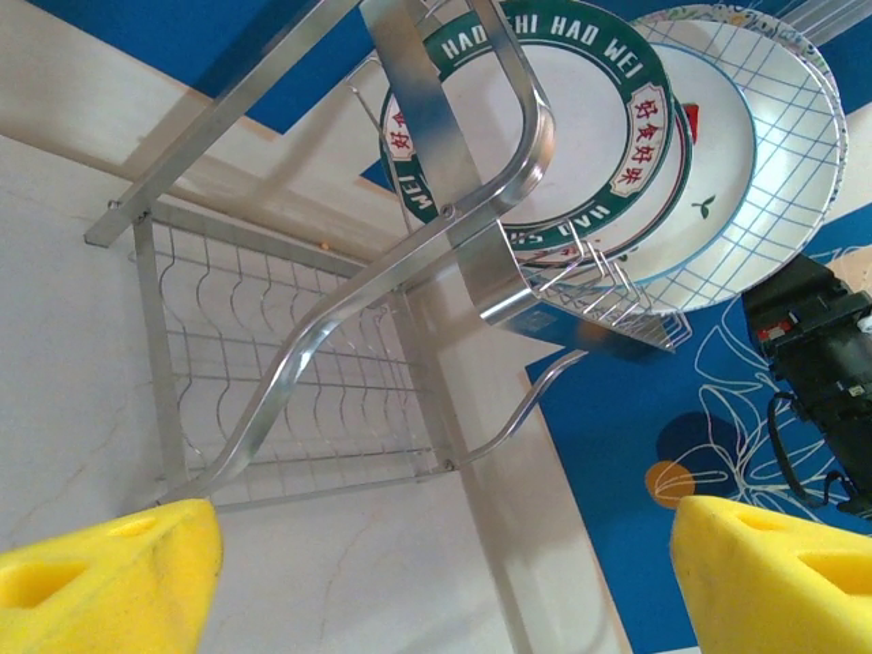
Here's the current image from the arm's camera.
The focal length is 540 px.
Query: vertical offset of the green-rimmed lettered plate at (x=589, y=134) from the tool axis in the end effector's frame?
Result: The gripper should go 3.6 centimeters up.
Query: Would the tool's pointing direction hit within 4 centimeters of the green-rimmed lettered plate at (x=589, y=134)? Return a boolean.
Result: False
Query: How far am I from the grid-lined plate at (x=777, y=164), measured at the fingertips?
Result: Around 41.9 centimeters, I'd say.
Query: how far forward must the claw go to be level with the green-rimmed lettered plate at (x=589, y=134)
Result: 28.0 centimeters along the approach axis.
